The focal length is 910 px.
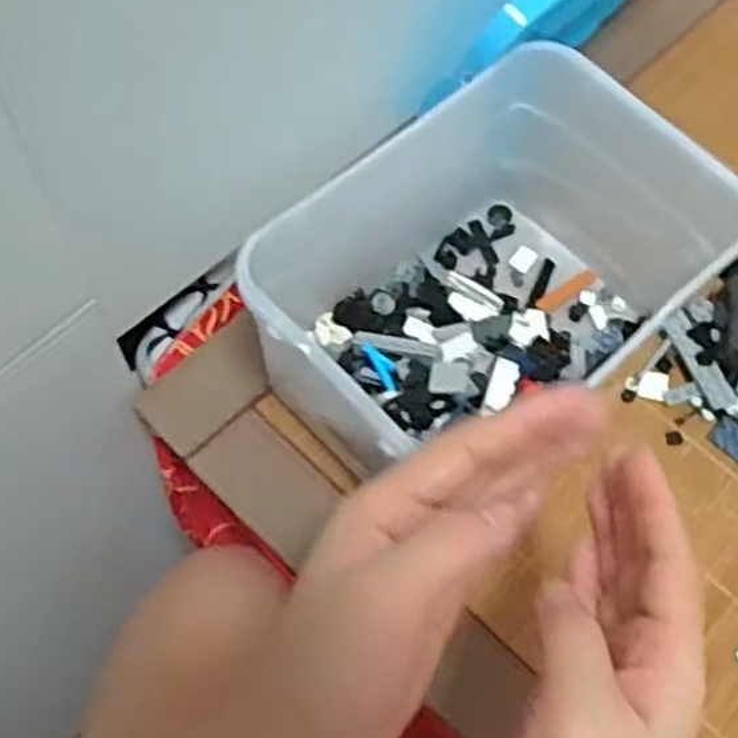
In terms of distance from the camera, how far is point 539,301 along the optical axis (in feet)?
1.727

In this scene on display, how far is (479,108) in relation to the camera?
1.516 ft

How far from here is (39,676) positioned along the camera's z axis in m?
0.568

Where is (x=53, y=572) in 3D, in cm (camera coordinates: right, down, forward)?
(-18.3, 11.8, 53.3)

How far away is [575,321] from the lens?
1.726 feet

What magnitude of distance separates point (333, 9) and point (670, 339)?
0.914ft

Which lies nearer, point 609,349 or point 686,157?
point 686,157

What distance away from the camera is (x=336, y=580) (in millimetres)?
275

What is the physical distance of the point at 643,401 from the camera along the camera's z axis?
0.505 m

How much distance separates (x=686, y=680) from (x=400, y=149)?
0.892 feet

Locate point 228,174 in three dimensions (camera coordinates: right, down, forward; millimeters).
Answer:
(-77, -107, 505)

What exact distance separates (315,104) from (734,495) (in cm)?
32.7

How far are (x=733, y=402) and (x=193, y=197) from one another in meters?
0.312

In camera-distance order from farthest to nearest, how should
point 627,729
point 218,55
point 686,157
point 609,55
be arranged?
point 609,55 → point 218,55 → point 686,157 → point 627,729

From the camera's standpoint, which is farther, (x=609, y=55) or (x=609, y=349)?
(x=609, y=55)

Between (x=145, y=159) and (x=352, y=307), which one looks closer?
(x=145, y=159)

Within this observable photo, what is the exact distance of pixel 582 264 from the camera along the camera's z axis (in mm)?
544

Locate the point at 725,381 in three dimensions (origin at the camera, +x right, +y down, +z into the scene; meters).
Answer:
(0.196, 0.007, 0.497)

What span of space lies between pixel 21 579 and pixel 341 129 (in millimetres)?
325

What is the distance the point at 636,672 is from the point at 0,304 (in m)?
0.286

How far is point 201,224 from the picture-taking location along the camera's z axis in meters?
0.494

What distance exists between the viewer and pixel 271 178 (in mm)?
532

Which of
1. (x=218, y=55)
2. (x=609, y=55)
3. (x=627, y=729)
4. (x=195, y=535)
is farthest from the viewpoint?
(x=609, y=55)
